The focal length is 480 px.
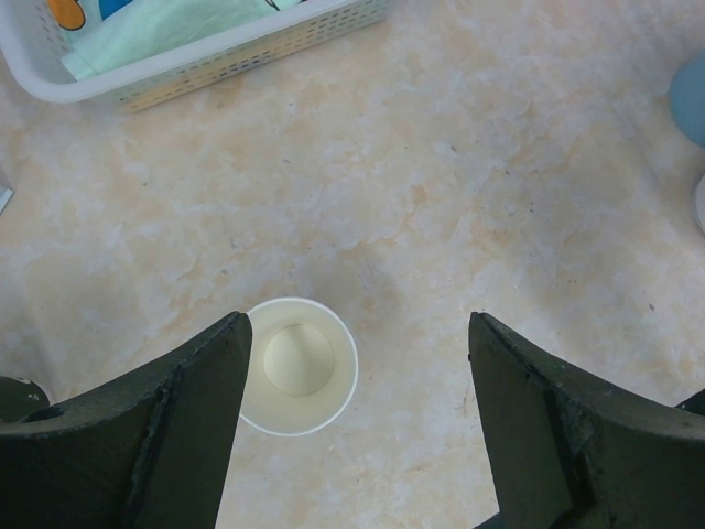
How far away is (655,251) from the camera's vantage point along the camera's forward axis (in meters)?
0.444

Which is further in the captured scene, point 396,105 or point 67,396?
point 396,105

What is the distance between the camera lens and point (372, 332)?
1.379 ft

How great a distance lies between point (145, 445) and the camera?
0.078m

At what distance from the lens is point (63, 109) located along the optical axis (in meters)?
0.440

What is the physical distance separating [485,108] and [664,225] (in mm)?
205

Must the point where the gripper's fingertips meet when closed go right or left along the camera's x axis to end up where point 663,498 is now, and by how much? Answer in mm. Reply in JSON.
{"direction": "right", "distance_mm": 35}

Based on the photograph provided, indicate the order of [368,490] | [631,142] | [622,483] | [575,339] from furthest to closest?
[631,142] → [575,339] → [368,490] → [622,483]

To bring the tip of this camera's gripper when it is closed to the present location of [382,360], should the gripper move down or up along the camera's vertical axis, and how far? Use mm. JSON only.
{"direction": "down", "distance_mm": 65}

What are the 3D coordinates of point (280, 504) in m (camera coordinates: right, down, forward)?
(-0.060, 0.199, 0.394)

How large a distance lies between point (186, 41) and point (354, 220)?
0.196m

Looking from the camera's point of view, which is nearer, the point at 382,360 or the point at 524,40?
the point at 382,360

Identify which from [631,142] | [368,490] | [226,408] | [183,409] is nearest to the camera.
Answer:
[183,409]

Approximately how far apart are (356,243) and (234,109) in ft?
0.563

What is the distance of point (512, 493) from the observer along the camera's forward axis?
0.108 metres

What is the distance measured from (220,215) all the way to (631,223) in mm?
386

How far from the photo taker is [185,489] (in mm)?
96

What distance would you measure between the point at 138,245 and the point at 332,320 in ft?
0.682

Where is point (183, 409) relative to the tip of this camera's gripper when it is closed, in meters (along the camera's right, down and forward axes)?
(-0.035, 0.009, -0.055)

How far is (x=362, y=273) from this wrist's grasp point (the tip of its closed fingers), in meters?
0.279

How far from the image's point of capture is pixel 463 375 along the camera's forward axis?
1.370 feet

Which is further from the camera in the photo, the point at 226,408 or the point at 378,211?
the point at 378,211

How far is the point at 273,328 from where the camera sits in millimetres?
401

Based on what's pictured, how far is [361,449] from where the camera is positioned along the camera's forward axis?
40.4 cm

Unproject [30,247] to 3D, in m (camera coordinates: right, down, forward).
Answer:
(-0.284, -0.015, 0.419)

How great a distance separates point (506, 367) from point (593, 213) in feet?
1.294

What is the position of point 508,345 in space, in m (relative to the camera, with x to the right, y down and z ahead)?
(0.037, 0.019, 0.113)
